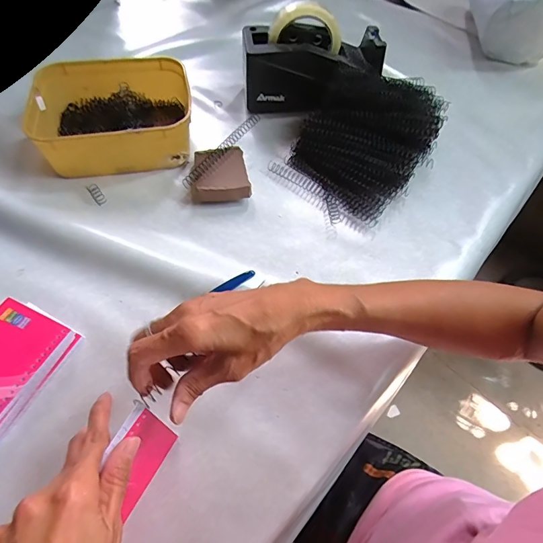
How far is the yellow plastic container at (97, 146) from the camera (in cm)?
51.9
